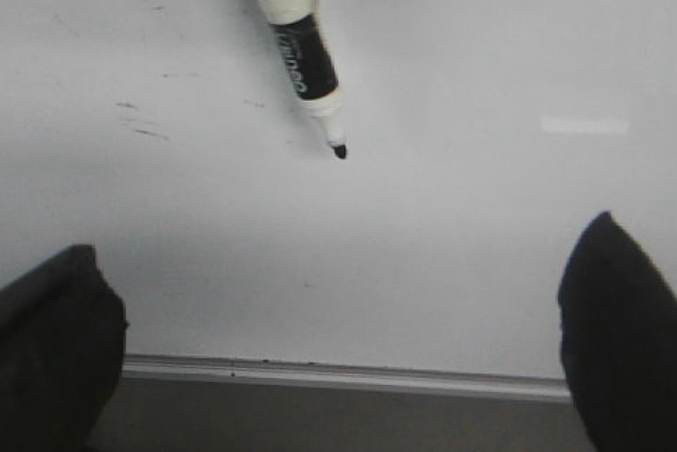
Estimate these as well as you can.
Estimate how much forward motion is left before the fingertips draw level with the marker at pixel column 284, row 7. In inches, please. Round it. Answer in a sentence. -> The gripper's remaining advance to be level with the marker at pixel column 284, row 7 is 4 inches.
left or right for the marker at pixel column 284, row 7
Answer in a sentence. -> In the photo, the marker at pixel column 284, row 7 is found to the left of the gripper.
